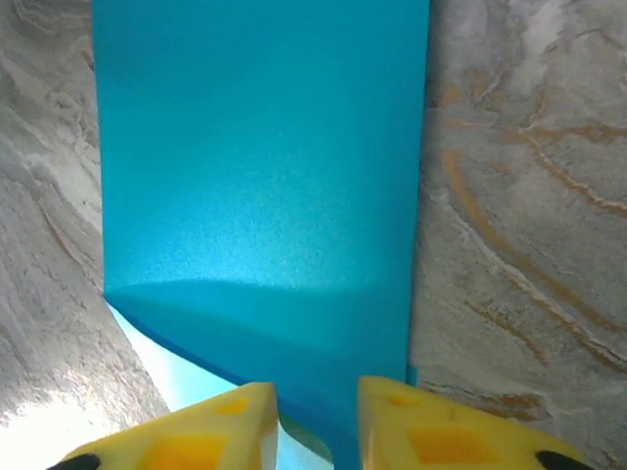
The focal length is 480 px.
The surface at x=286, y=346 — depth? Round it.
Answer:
0.12 m
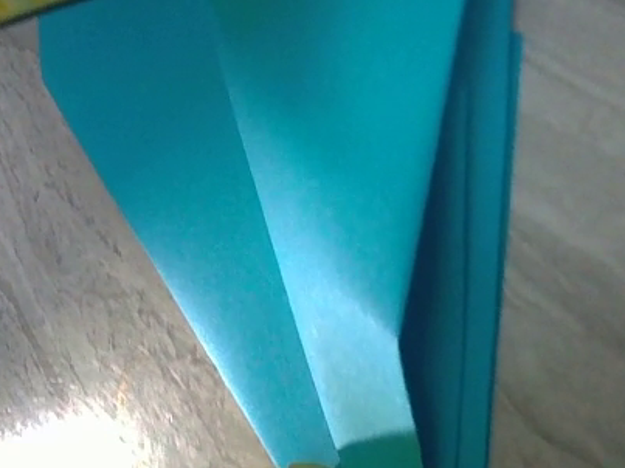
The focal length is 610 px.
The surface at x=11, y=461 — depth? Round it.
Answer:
0.16 m
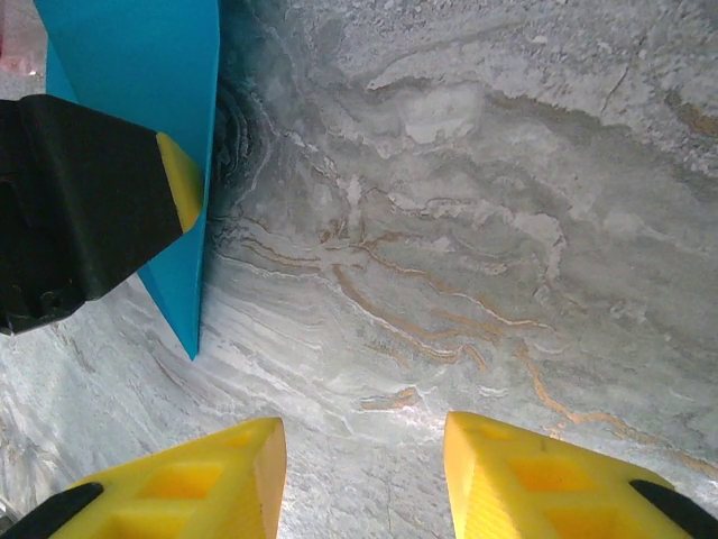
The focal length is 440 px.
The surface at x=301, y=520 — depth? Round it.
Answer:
0.18 m
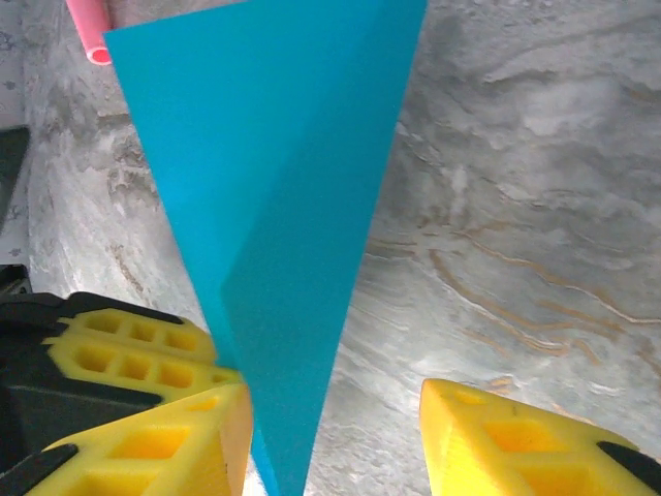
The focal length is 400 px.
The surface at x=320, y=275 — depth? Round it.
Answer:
0.12 m
